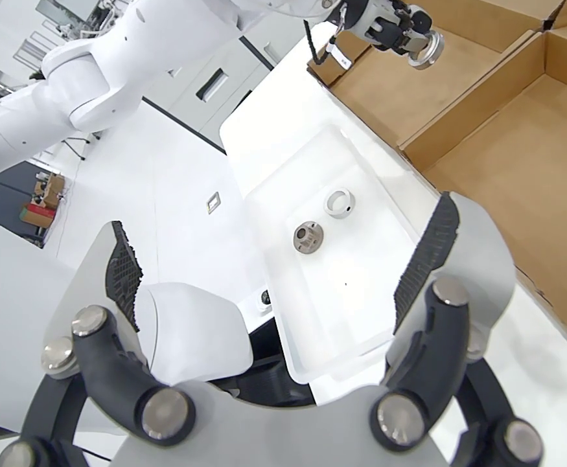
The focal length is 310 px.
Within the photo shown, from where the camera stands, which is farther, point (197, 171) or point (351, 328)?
point (197, 171)

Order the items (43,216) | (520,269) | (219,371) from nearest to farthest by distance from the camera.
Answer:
1. (520,269)
2. (219,371)
3. (43,216)

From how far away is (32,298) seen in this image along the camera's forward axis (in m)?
0.372

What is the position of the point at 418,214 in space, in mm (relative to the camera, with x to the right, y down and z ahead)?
(178, -26, 421)

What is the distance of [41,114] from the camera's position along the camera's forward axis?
0.366 meters

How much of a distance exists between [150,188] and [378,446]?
11.534 ft

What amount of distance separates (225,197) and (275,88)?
1.515 m

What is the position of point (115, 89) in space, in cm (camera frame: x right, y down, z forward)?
(-21.2, -17.6, 36.2)

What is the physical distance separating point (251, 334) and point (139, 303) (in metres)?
0.533

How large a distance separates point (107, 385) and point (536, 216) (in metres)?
0.413

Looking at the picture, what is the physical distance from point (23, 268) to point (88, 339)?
16.01 inches

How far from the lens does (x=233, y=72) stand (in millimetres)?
1029

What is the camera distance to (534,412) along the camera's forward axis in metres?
0.285

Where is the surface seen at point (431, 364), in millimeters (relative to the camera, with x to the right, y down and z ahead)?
(32, 29, 69)

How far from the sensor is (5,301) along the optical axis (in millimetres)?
346

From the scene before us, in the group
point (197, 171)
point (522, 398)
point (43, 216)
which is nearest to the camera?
point (522, 398)

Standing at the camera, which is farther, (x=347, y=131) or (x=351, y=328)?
(x=347, y=131)

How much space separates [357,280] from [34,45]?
7273 mm

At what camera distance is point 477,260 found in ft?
0.250

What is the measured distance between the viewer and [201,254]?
7.165 feet

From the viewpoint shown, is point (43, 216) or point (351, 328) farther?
point (43, 216)

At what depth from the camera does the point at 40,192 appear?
509.5 cm

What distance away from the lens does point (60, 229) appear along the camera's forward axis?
4678 mm
